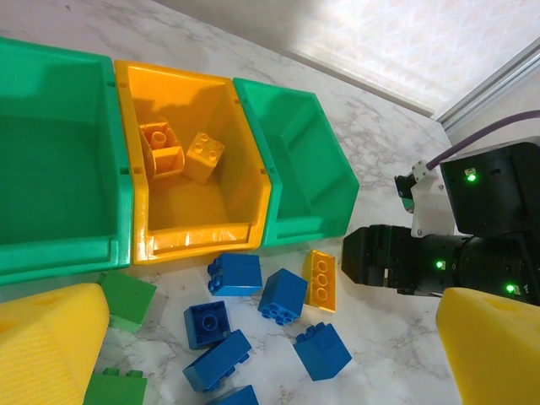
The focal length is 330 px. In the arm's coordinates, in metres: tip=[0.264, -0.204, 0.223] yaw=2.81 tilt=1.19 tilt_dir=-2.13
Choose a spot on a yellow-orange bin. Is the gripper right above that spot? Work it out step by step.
Yellow-orange bin: pixel (194, 207)
Going straight down, the gripper lands at: (141, 376)
Error right in the image: about 0.022 m
Error up in the image: about 0.164 m
Image right, in the arm's axes = (cos(yaw), sin(yaw)) = (cos(2.81), sin(2.81)) = (-0.946, 0.326)
Image up, in the arm's axes = (-sin(yaw), cos(yaw)) = (-0.326, -0.946)
Move = error right * image right + error up * image up = 0.022 * (-0.946, 0.326) + 0.164 * (-0.326, -0.946) = (-0.074, -0.148) m
Goal = tip + move = (0.264, -0.204) + (-0.074, -0.148) = (0.190, -0.352) m
Length of the move = sqrt((-0.074)^2 + (-0.148)^2) = 0.165 m
Lined up (within 0.02 m)? 0.165 >= 0.02, so no
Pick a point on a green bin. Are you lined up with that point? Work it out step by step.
Green bin: pixel (51, 160)
Going straight down, the gripper lands at: (141, 376)
Error right in the image: about -0.115 m
Error up in the image: about 0.169 m
Image right, in the arm's axes = (cos(yaw), sin(yaw)) = (cos(2.81), sin(2.81)) = (-0.946, 0.326)
Image up, in the arm's axes = (-sin(yaw), cos(yaw)) = (-0.326, -0.946)
Move = error right * image right + error up * image up = -0.115 * (-0.946, 0.326) + 0.169 * (-0.326, -0.946) = (0.054, -0.197) m
Goal = tip + move = (0.264, -0.204) + (0.054, -0.197) = (0.318, -0.401) m
Length of the move = sqrt(0.054^2 + (-0.197)^2) = 0.204 m
Lined up (within 0.02 m)? 0.204 >= 0.02, so no
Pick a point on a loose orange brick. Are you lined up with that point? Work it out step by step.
Loose orange brick: pixel (321, 280)
Going straight down, the gripper lands at: (141, 376)
Error right in the image: about 0.170 m
Error up in the image: about 0.110 m
Image right, in the arm's axes = (cos(yaw), sin(yaw)) = (cos(2.81), sin(2.81)) = (-0.946, 0.326)
Image up, in the arm's axes = (-sin(yaw), cos(yaw)) = (-0.326, -0.946)
Move = error right * image right + error up * image up = 0.170 * (-0.946, 0.326) + 0.110 * (-0.326, -0.946) = (-0.197, -0.049) m
Goal = tip + move = (0.264, -0.204) + (-0.197, -0.049) = (0.067, -0.253) m
Length of the move = sqrt((-0.197)^2 + (-0.049)^2) = 0.203 m
Lined up (within 0.02 m)? 0.203 >= 0.02, so no
